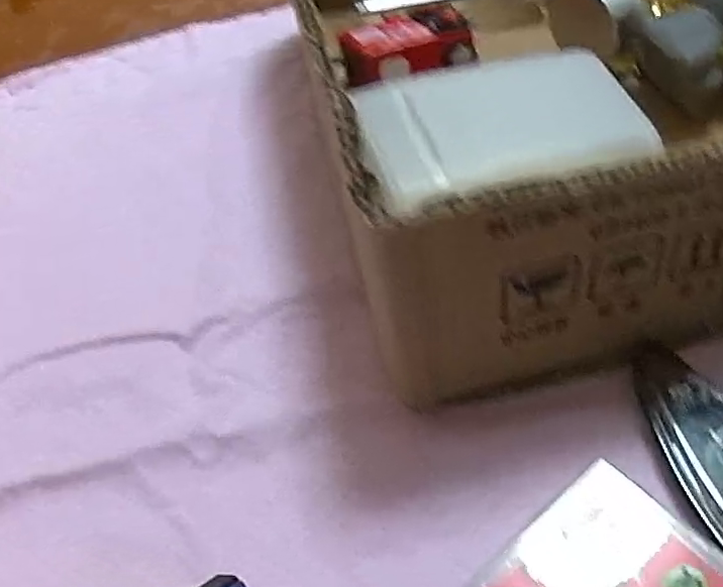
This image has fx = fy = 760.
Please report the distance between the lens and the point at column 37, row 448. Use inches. ~8.8 inches.
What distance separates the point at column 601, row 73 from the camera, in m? ~0.226 meters.
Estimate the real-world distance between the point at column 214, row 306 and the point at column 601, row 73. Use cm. ~14.8 centimeters.
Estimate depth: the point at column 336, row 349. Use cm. ~23.4 centimeters.
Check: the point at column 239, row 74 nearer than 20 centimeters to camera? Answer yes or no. No.
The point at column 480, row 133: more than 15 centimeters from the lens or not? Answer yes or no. Yes.
